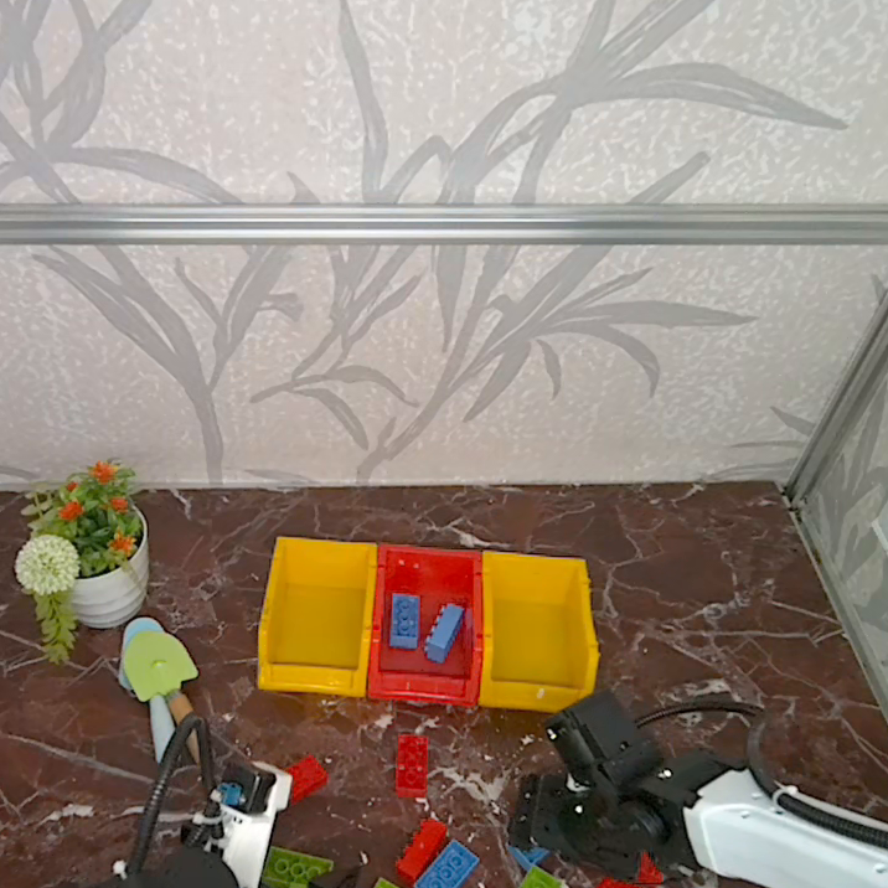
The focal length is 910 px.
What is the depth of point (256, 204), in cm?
96.5
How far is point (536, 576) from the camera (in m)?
1.063
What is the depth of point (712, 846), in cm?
61.1
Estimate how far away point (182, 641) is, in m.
1.066
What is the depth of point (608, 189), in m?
0.956
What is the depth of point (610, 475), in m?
1.263
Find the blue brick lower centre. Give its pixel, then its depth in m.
(439, 886), 0.872 m
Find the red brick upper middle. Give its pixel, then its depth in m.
(412, 749), 0.975 m
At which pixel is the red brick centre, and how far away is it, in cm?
(432, 836), 90.7 cm
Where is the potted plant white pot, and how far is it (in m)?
(82, 563), 0.981 m
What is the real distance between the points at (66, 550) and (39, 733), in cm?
20.7
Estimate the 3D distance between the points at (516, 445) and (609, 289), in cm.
24.9
